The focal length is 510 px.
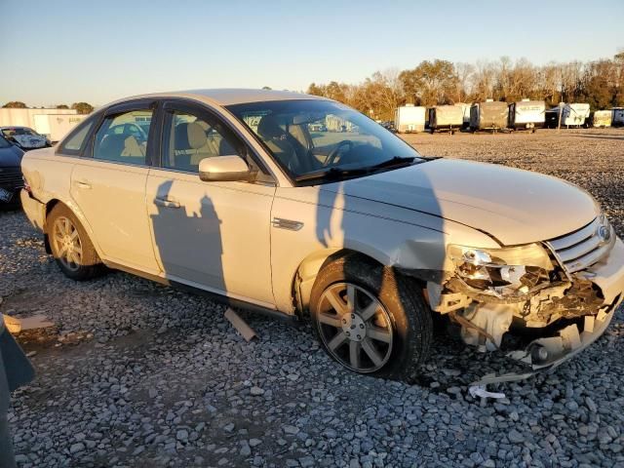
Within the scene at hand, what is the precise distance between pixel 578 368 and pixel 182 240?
2946mm

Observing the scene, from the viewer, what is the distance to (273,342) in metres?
3.87

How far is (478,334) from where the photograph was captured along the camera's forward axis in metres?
2.94

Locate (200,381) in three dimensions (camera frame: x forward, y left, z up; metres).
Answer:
(3.37, 0.74, -0.98)

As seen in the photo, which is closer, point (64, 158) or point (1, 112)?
point (64, 158)

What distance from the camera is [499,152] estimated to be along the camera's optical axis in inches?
864

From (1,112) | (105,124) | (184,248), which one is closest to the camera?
(184,248)

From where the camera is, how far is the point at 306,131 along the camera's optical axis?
160 inches

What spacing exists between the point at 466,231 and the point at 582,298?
31.0 inches

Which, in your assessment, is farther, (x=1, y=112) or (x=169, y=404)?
(x=1, y=112)

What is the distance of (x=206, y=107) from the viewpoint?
3963 millimetres

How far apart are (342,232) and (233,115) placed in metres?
1.37

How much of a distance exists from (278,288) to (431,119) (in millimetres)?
46571

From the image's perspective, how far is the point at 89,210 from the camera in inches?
186

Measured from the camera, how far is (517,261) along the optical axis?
9.04 ft

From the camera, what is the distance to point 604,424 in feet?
9.07

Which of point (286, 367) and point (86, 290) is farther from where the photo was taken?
point (86, 290)

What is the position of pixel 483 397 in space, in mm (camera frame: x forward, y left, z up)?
(3020, -1019, -973)

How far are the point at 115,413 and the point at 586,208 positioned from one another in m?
3.23

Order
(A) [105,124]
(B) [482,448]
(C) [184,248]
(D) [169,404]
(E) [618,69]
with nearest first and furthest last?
(B) [482,448], (D) [169,404], (C) [184,248], (A) [105,124], (E) [618,69]

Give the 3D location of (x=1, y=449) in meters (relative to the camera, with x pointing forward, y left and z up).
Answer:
(1.64, 1.01, -0.70)

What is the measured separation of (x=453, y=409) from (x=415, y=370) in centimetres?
31

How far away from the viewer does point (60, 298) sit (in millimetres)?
4949
